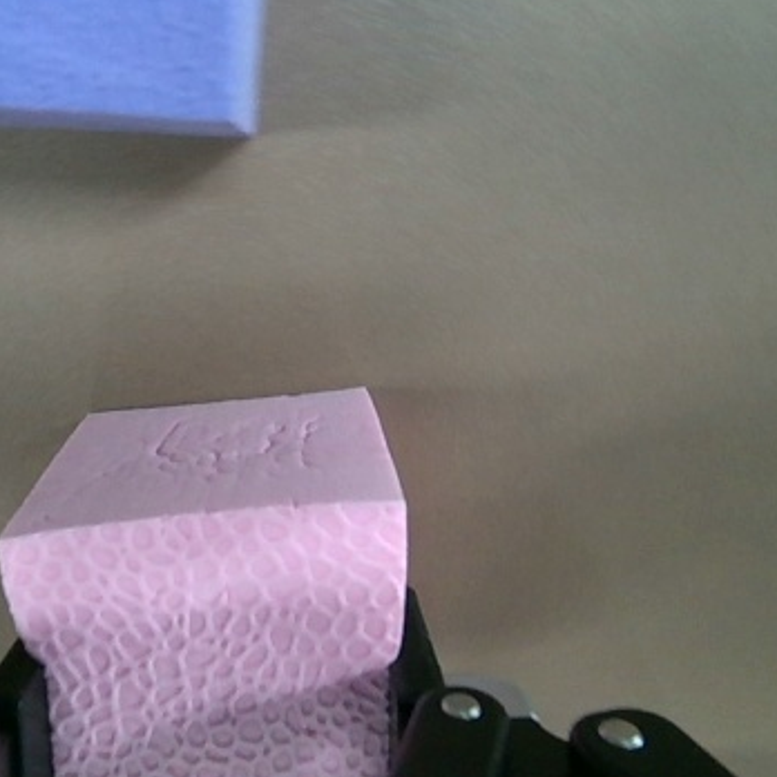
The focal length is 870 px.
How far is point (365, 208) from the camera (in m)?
0.17
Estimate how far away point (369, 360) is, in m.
0.18
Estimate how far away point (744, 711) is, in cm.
19.2
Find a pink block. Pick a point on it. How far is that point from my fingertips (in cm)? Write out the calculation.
Where the fingertips would meet: pixel (229, 628), depth ≈ 16.4 cm
Pink block: pixel (204, 557), depth ≈ 12.2 cm
Ahead = object depth - fingertip depth = 12.2 - 16.4 = -4.2 cm
Right of the fingertips ≈ -0.1 cm
Down from the fingertips ≈ -2.5 cm
Total distance = √(ahead² + right² + down²) = √((-4.2)² + (-0.1)² + (-2.5)²) = 4.9 cm
